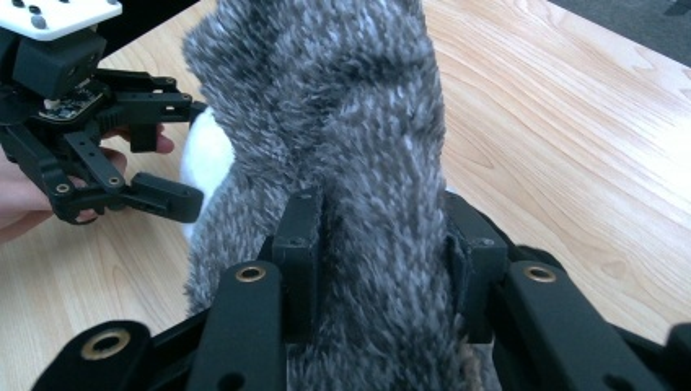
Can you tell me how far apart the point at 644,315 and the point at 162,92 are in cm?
35.9

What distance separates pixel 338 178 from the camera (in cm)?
8.8

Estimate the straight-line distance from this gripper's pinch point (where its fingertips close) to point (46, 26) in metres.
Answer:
0.18

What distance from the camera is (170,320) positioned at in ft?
0.86

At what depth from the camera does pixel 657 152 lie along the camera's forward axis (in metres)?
0.27

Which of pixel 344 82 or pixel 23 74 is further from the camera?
pixel 23 74

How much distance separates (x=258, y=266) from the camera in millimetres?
70

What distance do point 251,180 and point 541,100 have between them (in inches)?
11.10

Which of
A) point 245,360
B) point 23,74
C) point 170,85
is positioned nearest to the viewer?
point 245,360

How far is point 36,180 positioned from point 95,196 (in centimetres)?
3.4

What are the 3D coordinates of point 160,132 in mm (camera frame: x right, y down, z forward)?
(-140, -48, 269)

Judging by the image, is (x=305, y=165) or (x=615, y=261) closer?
(x=305, y=165)

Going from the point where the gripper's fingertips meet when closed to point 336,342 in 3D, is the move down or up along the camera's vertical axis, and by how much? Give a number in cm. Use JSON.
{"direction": "down", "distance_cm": 2.8}

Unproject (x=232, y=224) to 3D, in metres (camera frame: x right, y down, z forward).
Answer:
(-0.037, 0.009, 0.116)

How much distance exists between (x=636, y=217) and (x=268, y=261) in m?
0.28

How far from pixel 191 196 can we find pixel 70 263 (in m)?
0.19

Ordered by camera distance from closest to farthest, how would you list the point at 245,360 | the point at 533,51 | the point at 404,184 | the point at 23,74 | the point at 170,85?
the point at 245,360 → the point at 404,184 → the point at 23,74 → the point at 170,85 → the point at 533,51

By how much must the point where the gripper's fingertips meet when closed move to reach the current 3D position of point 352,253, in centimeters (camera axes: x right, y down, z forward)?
(-0.7, 0.7, -3.0)

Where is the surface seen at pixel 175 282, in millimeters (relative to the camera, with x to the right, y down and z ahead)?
(-133, 69, 276)

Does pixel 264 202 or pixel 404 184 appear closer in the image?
pixel 404 184

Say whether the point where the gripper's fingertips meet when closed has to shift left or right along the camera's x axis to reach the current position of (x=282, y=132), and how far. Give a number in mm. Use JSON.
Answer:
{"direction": "left", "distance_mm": 27}

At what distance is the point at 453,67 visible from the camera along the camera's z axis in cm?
33.2

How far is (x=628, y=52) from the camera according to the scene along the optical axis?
0.31m

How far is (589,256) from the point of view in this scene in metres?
0.24

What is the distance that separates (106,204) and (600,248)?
1.013ft

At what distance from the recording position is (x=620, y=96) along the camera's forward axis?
0.29 metres

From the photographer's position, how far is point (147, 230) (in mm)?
302
